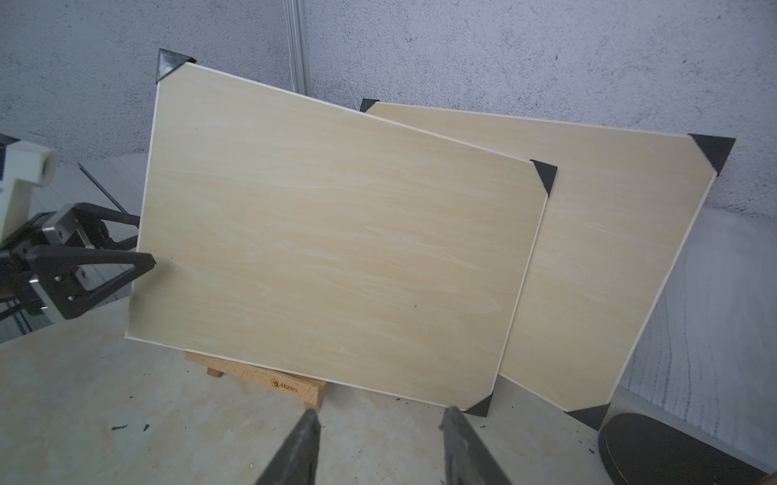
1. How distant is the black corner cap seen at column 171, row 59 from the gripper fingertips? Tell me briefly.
0.370 m, roughly.
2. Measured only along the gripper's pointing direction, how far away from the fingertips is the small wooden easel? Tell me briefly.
0.160 m forward.
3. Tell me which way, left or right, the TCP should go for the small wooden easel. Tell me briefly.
Left.
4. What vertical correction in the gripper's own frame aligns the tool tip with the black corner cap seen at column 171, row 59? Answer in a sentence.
Shift 0.132 m up.
